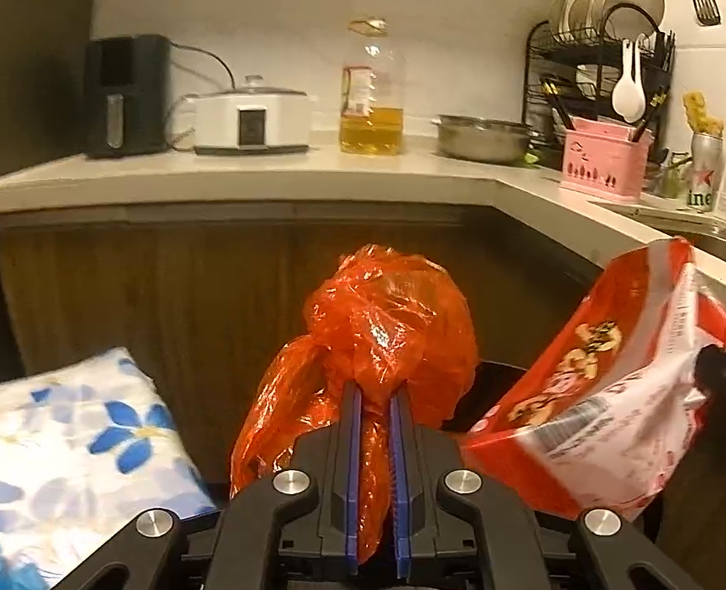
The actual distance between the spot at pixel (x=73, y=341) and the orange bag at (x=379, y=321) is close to 33.7 inches.
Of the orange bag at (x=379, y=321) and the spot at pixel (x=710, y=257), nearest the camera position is the orange bag at (x=379, y=321).
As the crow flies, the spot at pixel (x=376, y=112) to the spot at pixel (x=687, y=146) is 30.8 inches.
